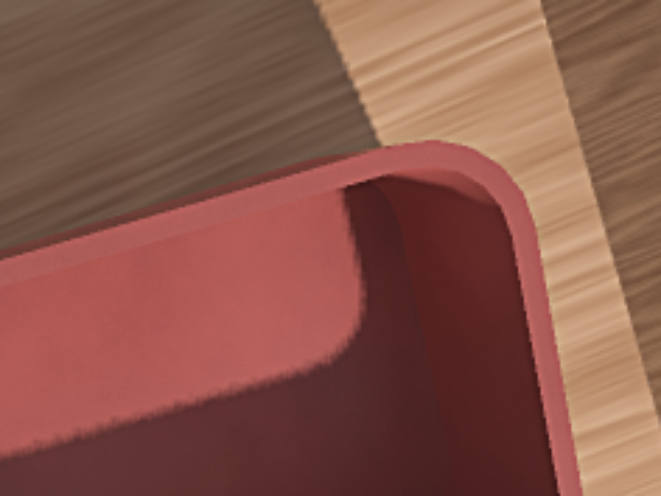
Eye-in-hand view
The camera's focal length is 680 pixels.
Operator: Could you estimate how far the bin at pixel x=166, y=463 is from the camera, in metres? Digits only.
Robot: 0.240
Operator: Could you estimate how far the spot at x=163, y=40 is from the camera, in metres? Digits only.
Robot: 0.231
Operator: Could you estimate how far the spot at x=228, y=334 is from the camera, in metres? Digits only.
Robot: 0.243
Operator: Could you estimate how far the spot at x=68, y=491 is from the camera, in metres? Digits only.
Robot: 0.229
Operator: Could you estimate how far the spot at x=415, y=93 is from the camera, in metres? Digits only.
Robot: 0.260
